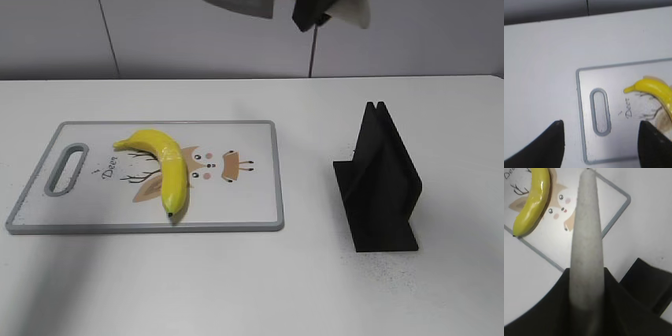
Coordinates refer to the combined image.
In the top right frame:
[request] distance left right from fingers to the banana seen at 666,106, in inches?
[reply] right 5.6
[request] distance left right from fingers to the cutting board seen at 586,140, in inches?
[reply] left 1.2
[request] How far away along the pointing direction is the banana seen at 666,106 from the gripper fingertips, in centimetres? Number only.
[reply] 25.4
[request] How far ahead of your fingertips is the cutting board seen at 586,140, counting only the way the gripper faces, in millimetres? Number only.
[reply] 248
